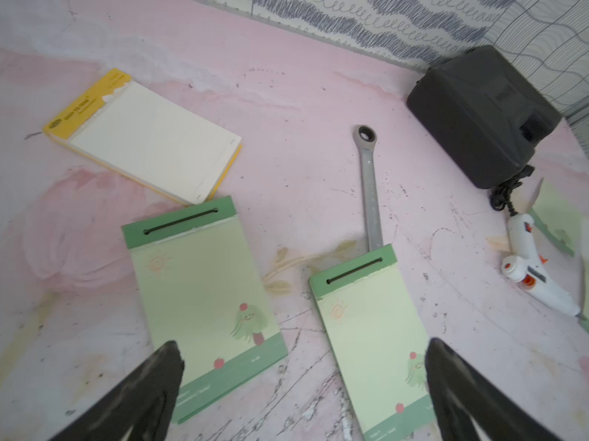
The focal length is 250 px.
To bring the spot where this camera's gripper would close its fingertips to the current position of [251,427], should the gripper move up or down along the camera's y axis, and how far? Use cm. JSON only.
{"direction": "down", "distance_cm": 10.1}

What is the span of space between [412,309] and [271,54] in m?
0.366

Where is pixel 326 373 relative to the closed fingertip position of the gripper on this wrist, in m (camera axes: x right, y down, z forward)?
(0.025, 0.079, 0.127)

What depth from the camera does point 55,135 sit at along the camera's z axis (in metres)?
0.222

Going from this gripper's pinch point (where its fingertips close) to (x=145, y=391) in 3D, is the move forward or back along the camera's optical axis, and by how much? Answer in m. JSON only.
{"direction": "back", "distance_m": 0.019}

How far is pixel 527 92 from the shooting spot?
1.342 ft

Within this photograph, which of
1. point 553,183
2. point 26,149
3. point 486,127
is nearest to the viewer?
point 26,149

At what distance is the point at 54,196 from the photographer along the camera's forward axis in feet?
0.715

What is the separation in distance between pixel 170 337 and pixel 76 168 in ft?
0.558

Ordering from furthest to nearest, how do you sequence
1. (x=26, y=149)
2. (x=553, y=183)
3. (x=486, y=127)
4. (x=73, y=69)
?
(x=553, y=183) > (x=486, y=127) > (x=73, y=69) > (x=26, y=149)

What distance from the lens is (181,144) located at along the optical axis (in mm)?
259

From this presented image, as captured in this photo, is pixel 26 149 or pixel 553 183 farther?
pixel 553 183

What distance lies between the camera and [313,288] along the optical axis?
0.233 meters

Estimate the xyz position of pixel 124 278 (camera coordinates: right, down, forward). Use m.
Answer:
(-0.139, 0.045, 0.210)

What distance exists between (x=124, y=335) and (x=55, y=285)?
6.4 cm

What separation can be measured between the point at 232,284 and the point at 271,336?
0.173ft

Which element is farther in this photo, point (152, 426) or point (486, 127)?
point (486, 127)

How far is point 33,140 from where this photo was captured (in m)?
0.230

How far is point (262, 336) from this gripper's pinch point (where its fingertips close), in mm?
122

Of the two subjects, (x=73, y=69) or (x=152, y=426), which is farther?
(x=73, y=69)

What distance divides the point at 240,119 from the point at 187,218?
14.2cm

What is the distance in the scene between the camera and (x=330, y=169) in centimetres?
31.0

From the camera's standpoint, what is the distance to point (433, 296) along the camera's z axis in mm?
284

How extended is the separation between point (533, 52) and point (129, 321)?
2.504 feet

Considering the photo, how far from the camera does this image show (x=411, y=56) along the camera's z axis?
18.31 inches

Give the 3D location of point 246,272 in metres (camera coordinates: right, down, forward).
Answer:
(-0.043, 0.043, 0.224)

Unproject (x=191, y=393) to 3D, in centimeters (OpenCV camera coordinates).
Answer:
(-7.3, 11.5, 18.1)
